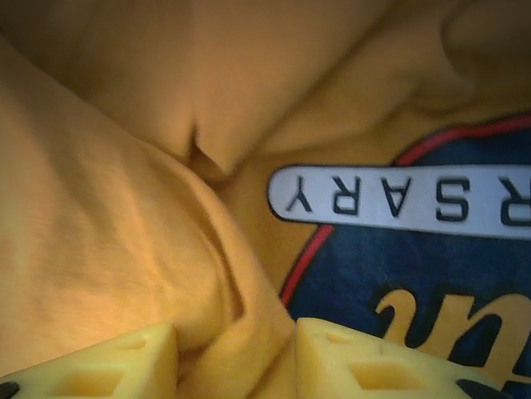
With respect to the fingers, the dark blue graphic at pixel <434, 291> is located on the right.
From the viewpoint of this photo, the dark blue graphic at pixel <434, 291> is 10 cm away.
